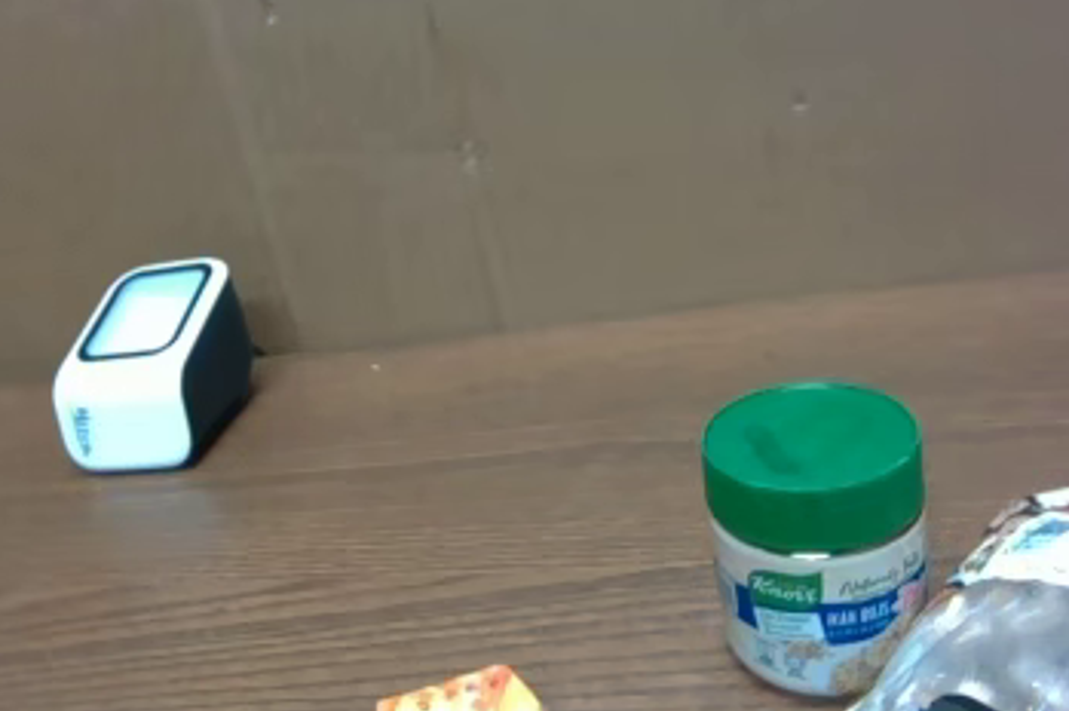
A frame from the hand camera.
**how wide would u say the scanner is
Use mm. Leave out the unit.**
121

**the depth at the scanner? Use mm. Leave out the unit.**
576

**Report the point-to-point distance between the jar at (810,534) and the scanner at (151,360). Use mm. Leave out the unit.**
398

